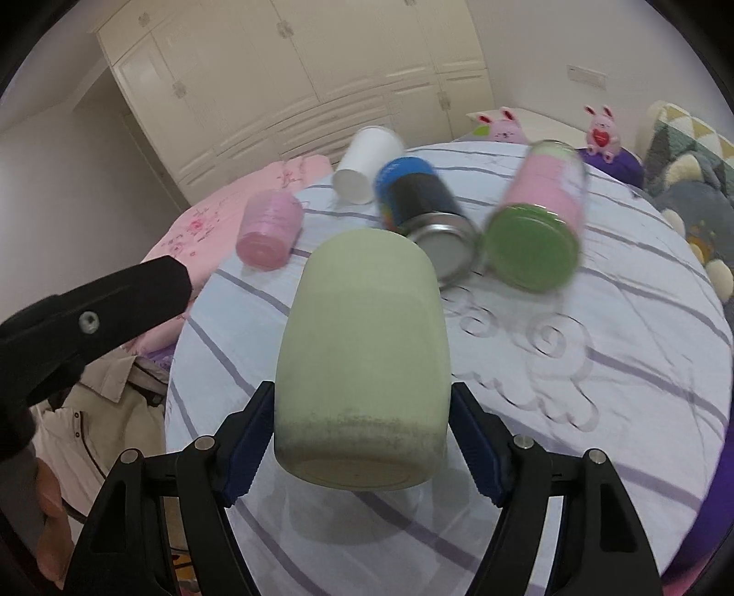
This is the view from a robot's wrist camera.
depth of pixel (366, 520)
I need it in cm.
~11.0 centimetres
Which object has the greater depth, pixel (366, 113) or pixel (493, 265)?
Pixel (366, 113)
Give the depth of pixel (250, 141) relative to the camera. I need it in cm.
~151.9 centimetres
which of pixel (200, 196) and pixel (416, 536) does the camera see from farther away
Pixel (200, 196)
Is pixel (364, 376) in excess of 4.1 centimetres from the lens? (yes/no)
Yes
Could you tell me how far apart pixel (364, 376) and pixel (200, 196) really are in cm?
~222.4 centimetres
